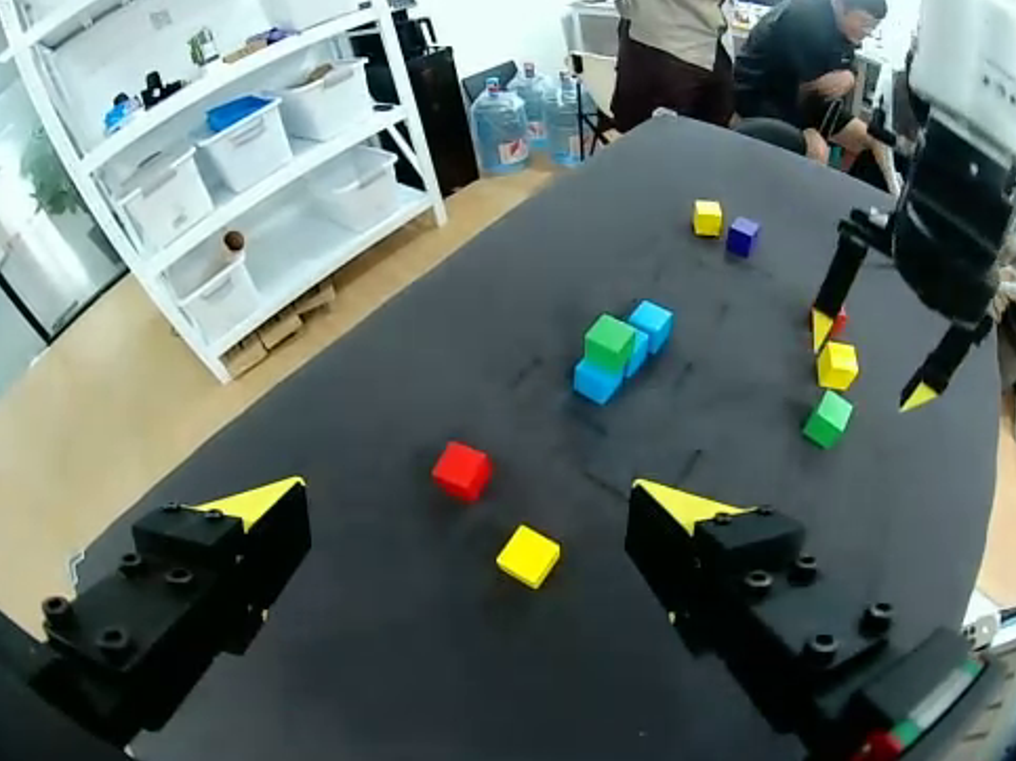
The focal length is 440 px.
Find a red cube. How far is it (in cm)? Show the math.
Location: (461, 471)
Endpoints: (438, 459), (485, 482)
Apparent size = √((485 - 438)² + (482 - 459)²) = 52 px
Physical size ≈ 3.8 cm
Depth = focal length · physical size / apparent size = 440 · 3.8 / 52 = 32.2 cm
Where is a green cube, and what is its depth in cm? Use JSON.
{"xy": [827, 421], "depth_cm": 25.3}
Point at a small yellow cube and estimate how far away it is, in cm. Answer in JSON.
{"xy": [526, 558], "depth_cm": 25.1}
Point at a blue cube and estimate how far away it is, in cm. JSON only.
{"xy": [648, 316], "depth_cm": 36.4}
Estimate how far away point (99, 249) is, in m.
2.261
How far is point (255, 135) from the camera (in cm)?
120.3
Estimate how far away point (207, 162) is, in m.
1.190
